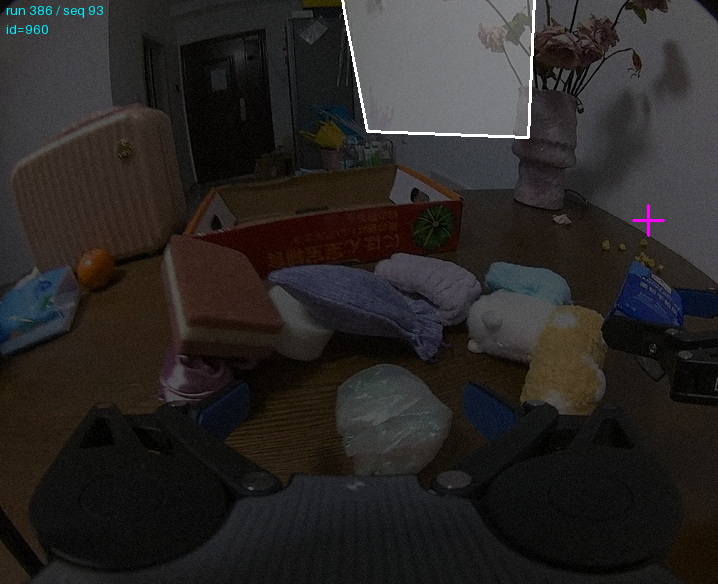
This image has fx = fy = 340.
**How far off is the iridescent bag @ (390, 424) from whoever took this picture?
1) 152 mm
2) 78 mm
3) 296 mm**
1

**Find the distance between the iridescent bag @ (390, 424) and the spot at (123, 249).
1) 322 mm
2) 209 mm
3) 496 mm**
3

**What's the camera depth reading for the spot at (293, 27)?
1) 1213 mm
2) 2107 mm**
2

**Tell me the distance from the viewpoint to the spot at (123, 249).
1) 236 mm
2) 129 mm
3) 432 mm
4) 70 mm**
3

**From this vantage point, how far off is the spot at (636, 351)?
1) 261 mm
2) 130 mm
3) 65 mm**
2

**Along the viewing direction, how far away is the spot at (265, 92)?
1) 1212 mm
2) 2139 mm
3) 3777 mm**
3

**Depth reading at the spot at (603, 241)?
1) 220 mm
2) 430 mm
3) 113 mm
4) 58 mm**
2

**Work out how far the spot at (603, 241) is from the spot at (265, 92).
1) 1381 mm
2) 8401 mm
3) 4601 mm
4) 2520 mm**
3

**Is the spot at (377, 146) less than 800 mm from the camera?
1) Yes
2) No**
2

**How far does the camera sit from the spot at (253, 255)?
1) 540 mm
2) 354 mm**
2

